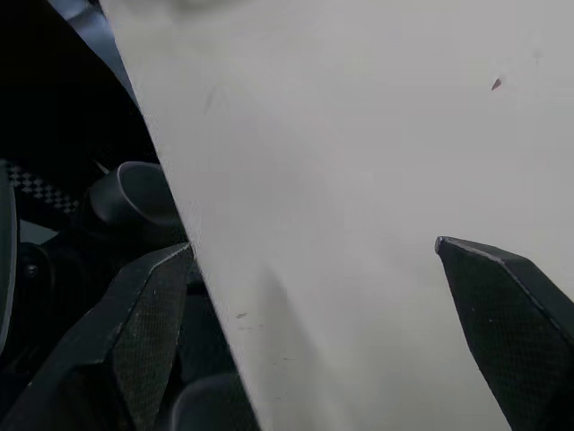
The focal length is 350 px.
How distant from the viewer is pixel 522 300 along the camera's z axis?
66 millimetres

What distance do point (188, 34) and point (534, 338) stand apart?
268 mm

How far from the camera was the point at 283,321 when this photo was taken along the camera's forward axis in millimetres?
140

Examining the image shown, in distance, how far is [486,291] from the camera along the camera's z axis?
79mm

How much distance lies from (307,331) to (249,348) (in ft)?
0.082

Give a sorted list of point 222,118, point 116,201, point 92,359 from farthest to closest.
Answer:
1. point 116,201
2. point 222,118
3. point 92,359

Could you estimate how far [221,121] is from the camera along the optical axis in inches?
8.05

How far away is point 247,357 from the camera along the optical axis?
13.8 cm

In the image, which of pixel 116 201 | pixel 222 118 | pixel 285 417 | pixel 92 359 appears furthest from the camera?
pixel 116 201

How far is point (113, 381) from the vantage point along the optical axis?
0.187ft

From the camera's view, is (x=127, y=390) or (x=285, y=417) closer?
(x=127, y=390)

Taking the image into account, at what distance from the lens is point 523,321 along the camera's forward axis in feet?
0.218

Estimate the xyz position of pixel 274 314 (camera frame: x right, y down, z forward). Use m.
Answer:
(-0.006, 0.040, 0.143)

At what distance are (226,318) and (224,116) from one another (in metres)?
0.118

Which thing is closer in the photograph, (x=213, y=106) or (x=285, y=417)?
(x=285, y=417)

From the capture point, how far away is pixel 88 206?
1.215ft

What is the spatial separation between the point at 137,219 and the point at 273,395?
0.949 feet

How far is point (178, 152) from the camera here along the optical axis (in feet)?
0.667

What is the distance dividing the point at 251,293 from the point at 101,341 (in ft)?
0.306

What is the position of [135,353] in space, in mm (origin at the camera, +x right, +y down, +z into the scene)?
(-29, 26, 64)

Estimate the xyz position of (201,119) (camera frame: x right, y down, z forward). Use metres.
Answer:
(-0.054, -0.058, 0.210)

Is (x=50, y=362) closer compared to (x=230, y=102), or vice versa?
(x=50, y=362)
